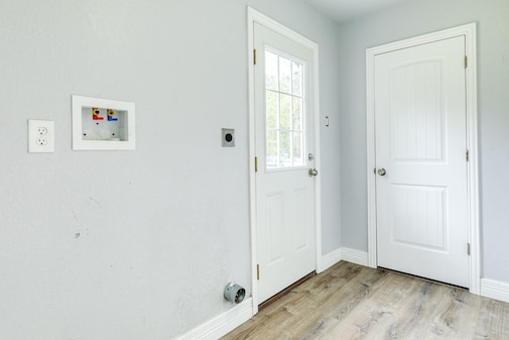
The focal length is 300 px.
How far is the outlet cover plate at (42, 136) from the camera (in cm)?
115.7
